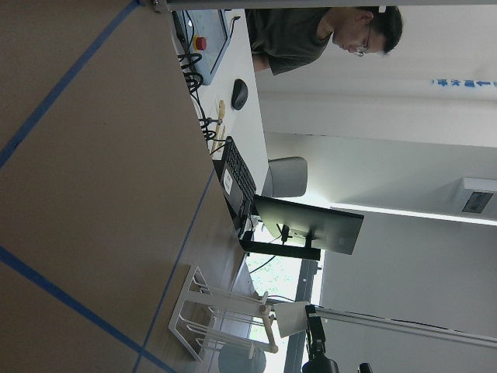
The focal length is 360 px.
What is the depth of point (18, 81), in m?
0.320
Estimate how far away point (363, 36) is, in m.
1.495
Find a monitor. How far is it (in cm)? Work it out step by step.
Position in the image: (330, 229)
Edge pixels: (260, 217), (357, 235)
Apparent size = sqrt((357 - 260)**2 + (235 - 217)**2) = 99 px
Physical size ~ 31.7 cm
Depth = focal length * physical size / apparent size = 360 * 31.7 / 99 = 115.3 cm
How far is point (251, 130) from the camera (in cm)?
146.9
